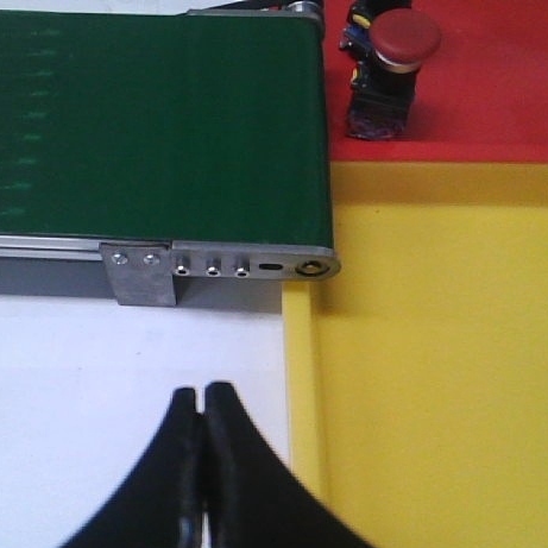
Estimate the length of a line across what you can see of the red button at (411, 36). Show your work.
Actual size ≈ 3.7 cm
Opposite edges: (370, 36), (440, 36)
Size in the image = 440 − 370 = 70 px
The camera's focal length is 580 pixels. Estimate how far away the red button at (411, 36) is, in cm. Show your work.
Depth = focal length × actual size ÷ size in the image = 580 × 3.7 ÷ 70 = 30.7 cm
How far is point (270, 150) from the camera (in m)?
0.303
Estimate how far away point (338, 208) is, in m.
0.365
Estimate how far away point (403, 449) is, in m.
0.299
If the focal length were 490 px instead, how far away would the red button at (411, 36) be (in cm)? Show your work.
Depth = focal length × actual size ÷ size in the image = 490 × 3.7 ÷ 70 = 25.9 cm
